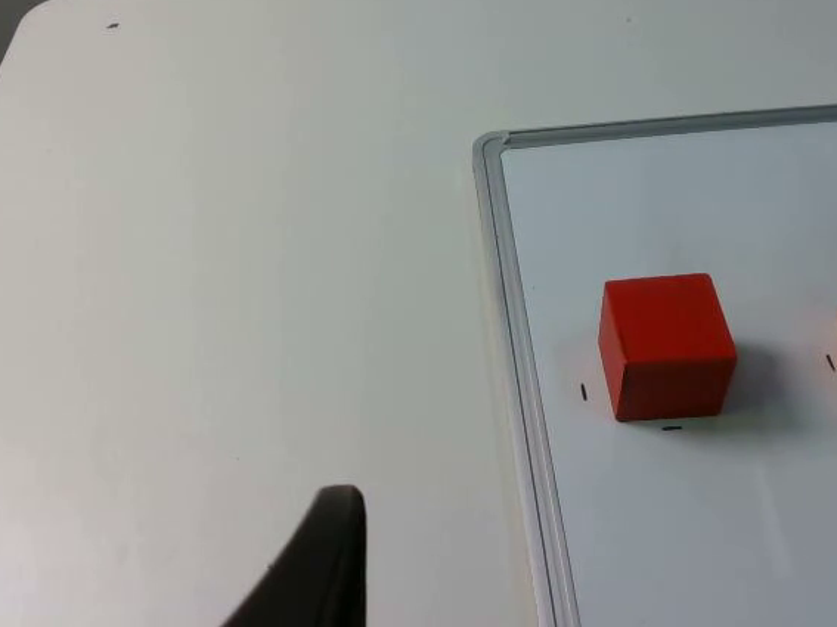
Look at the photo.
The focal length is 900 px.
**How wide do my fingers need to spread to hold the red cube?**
6.4 centimetres

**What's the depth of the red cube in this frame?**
41.1 centimetres

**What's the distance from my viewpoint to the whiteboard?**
40.9 centimetres

